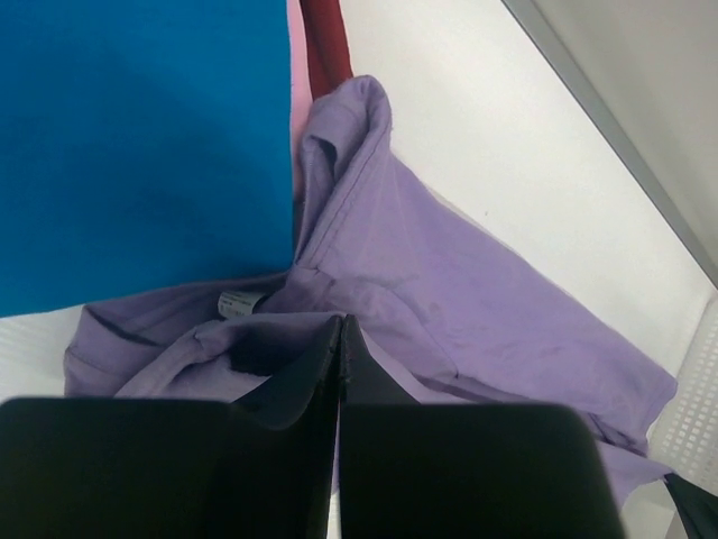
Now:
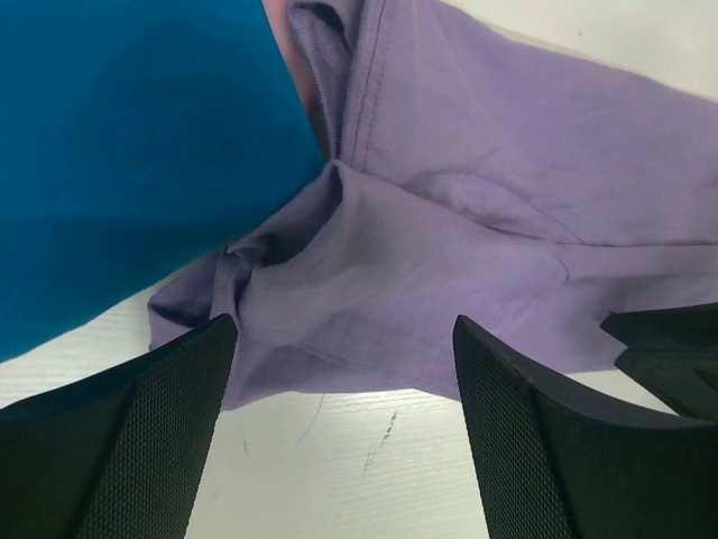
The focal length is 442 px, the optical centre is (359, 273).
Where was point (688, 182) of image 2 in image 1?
[538, 345]
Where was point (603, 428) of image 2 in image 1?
on the gripper
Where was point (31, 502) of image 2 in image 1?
on the gripper
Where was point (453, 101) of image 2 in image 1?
[393, 233]
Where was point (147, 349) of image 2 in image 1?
[59, 357]
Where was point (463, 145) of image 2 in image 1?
[391, 266]
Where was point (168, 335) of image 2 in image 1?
[89, 348]
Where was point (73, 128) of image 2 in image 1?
[133, 162]
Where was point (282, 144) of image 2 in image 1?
[269, 223]
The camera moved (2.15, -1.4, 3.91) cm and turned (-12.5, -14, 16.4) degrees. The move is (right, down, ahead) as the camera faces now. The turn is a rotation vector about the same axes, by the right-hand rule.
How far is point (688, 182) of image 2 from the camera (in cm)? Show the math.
Match in image 1: (538, 345)
Lens distortion: small
Corrected for the turn = (538, 345) rotated by (12.5, 14, -16.4) degrees = (681, 174)
Disparity in y = 174 - 182 = -8 px, too small to triangulate
Estimated depth ≈ 32.2 cm
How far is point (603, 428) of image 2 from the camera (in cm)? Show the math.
Match in image 1: it moves with the camera, so can't triangulate
Estimated depth ≈ 5.8 cm
